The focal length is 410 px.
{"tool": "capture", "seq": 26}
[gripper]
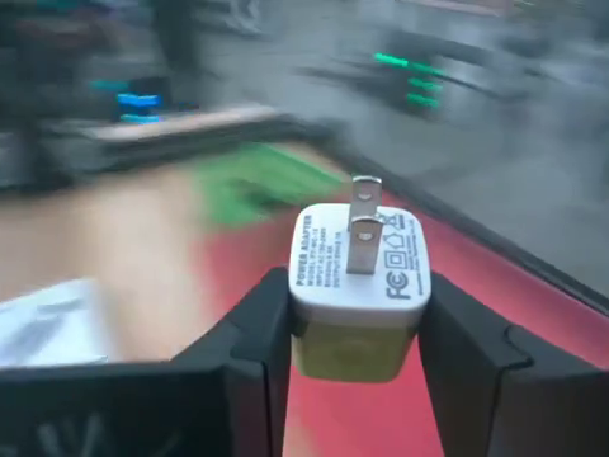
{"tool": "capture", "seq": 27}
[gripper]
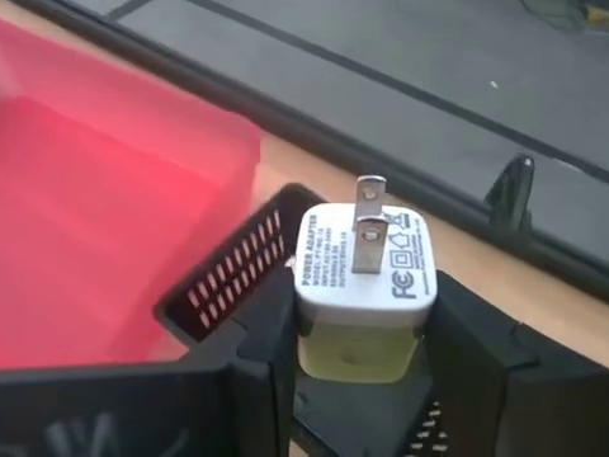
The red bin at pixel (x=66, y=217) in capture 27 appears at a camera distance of 0.28 m.
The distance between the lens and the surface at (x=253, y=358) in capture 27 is 0.06 m.
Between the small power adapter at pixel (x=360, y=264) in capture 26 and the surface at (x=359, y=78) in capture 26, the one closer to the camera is the small power adapter at pixel (x=360, y=264) in capture 26.
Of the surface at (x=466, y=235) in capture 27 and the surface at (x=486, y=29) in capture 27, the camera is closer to the surface at (x=466, y=235) in capture 27.
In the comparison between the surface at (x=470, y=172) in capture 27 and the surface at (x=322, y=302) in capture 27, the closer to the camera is the surface at (x=322, y=302) in capture 27.
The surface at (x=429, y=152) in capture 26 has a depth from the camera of 2.78 m.
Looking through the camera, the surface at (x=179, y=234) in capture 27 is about 0.28 m away.
